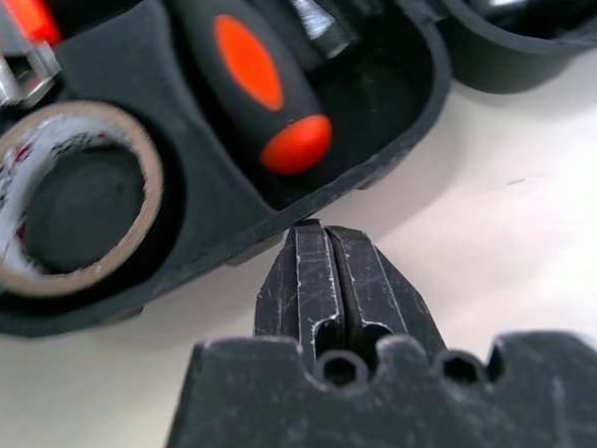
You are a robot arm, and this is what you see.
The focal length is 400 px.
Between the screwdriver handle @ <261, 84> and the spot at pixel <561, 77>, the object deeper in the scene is the spot at pixel <561, 77>.
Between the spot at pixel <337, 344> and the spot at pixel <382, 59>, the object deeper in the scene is the spot at pixel <382, 59>.
